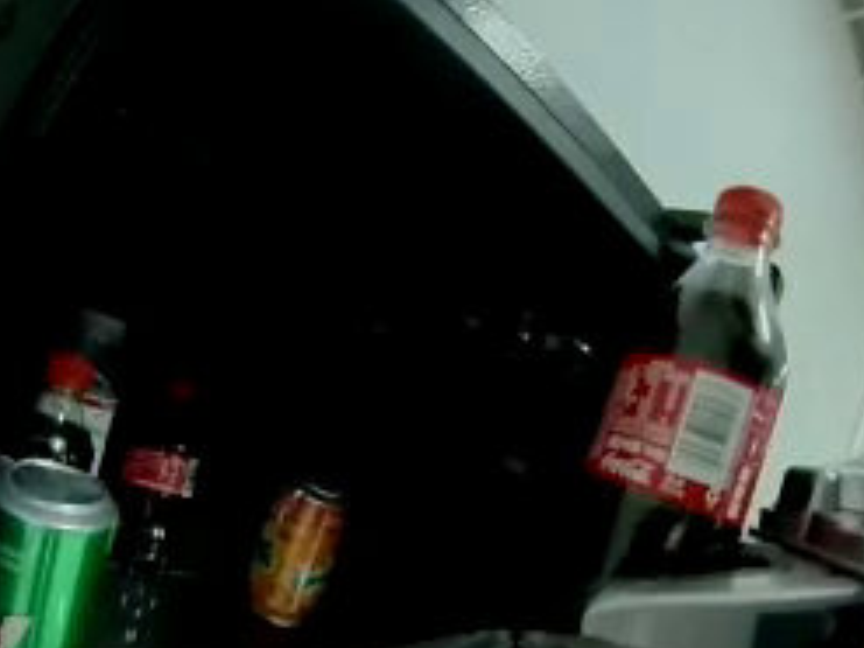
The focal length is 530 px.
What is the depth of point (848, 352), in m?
2.064
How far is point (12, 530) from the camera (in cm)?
16.6
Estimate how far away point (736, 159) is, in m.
1.077
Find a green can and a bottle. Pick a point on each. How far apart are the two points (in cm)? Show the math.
Green can: at (57, 516), depth ≈ 17.8 cm
Bottle: at (687, 422), depth ≈ 16.6 cm
Gap in the image plane ≈ 24.7 cm
Depth gap = 17.8 - 16.6 = 1.2 cm
Total distance = sqrt(gap in the image plane^2 + depth gap^2) = sqrt(24.7^2 + 1.2^2) = 24.7 cm
